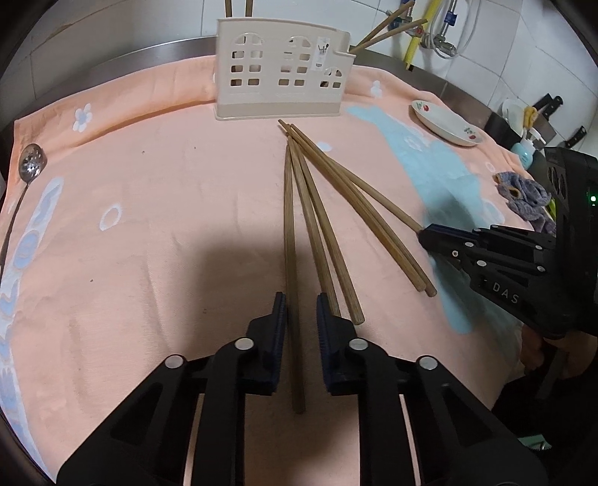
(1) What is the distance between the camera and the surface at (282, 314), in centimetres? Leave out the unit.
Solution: 10.1
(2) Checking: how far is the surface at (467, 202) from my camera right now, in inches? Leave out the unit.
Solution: 9.5
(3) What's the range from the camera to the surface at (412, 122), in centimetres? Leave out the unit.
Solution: 38.6
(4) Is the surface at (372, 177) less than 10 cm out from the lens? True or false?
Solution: false
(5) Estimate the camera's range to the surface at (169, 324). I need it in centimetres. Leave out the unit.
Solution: 11.0
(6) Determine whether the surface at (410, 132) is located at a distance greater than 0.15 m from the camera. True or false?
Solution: true
